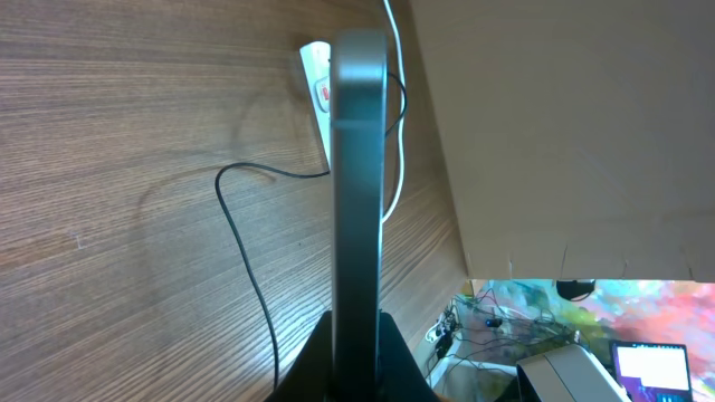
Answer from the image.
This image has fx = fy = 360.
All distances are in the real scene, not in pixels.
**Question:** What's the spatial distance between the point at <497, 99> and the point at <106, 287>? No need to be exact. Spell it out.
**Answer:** seven hundred sixty-nine millimetres

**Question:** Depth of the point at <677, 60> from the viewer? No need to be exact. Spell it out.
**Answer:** six hundred twenty millimetres

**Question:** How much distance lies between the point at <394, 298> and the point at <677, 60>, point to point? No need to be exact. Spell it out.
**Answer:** six hundred forty-six millimetres

